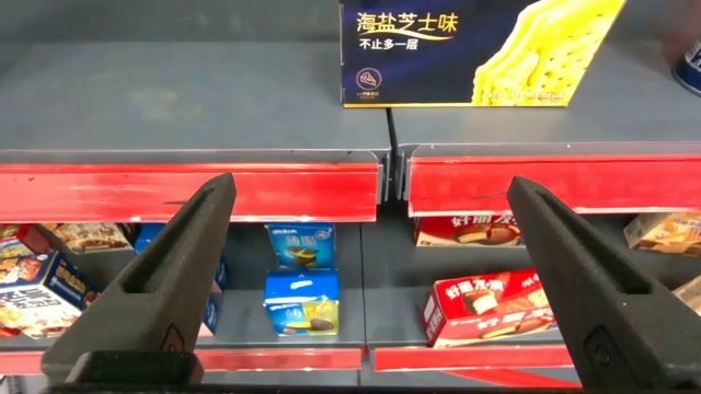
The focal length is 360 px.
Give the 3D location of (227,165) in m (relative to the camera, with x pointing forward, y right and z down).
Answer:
(0.220, -0.075, -0.019)

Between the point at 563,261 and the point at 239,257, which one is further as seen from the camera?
the point at 239,257

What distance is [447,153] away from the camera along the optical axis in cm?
22.5

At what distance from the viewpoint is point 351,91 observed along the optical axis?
0.240 meters

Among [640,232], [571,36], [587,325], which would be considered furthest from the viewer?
[640,232]

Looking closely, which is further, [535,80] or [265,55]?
[265,55]

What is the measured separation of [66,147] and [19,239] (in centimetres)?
48.3

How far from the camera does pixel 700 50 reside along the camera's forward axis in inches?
9.85

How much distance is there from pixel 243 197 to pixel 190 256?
14.6cm

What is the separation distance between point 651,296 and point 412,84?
0.188m

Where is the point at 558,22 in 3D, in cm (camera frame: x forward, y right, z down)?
(20.3, 12.0, -10.0)

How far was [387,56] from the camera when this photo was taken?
0.728 feet

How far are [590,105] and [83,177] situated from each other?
1.119 feet

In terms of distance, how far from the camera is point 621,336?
7.2 centimetres

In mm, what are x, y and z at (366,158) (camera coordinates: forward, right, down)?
(223, 11, -24)

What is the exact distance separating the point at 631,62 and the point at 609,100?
0.205ft

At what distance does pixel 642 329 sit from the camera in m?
0.068

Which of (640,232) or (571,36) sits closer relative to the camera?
(571,36)

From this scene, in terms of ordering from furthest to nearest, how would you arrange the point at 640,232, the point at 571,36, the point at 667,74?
1. the point at 640,232
2. the point at 667,74
3. the point at 571,36

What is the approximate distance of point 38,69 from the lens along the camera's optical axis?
0.954 ft

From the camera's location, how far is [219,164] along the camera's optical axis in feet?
0.727

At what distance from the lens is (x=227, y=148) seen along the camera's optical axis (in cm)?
22.5

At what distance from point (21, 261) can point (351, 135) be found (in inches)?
20.21
